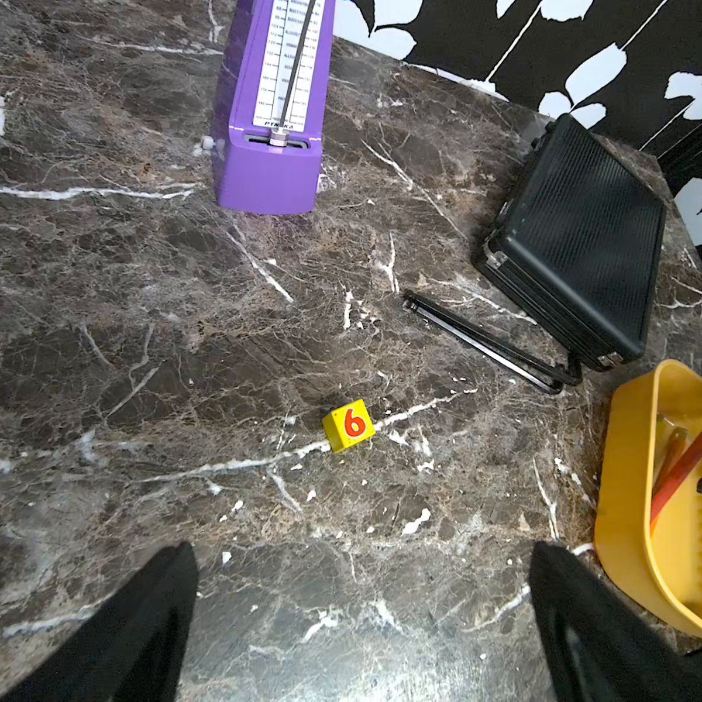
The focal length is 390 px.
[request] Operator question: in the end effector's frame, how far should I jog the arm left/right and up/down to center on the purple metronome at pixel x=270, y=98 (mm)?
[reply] Left by 76 mm and up by 108 mm
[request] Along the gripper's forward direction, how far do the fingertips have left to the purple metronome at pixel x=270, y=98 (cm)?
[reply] 28 cm
